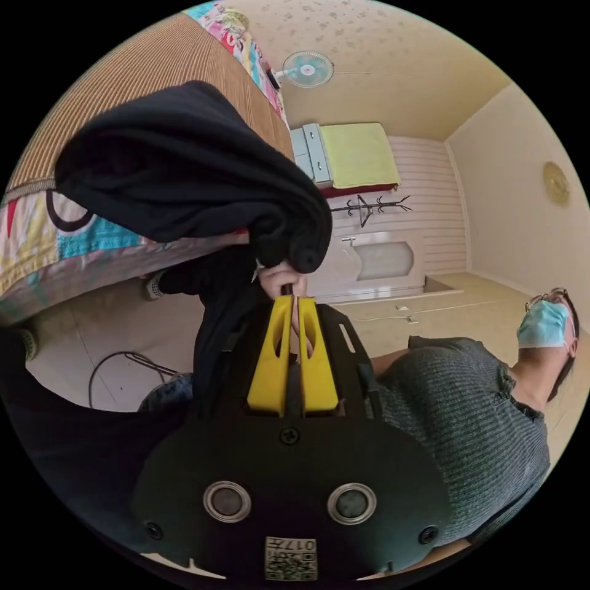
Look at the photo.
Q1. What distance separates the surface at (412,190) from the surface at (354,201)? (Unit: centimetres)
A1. approximately 84.1 centimetres

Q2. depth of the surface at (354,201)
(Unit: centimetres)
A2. approximately 181.6 centimetres

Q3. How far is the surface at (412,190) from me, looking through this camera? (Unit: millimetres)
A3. approximately 1668 millimetres

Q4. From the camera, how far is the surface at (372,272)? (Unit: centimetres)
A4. approximately 209.7 centimetres

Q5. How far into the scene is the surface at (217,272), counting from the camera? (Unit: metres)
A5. approximately 0.380 metres

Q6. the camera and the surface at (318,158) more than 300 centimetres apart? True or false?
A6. false

